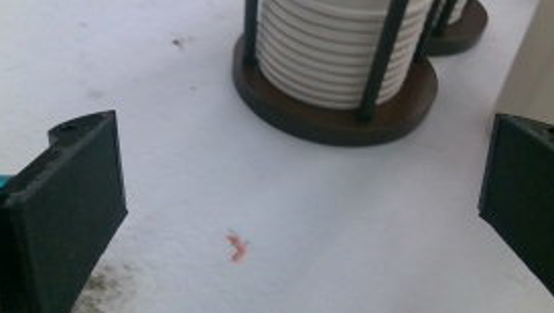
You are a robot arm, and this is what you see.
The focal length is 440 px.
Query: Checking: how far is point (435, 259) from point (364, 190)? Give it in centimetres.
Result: Just about 3.9 cm.
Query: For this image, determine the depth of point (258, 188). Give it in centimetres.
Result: Depth: 18.3 cm.
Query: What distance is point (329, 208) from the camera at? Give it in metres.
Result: Roughly 0.180 m from the viewpoint.
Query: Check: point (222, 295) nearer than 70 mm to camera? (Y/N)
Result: N
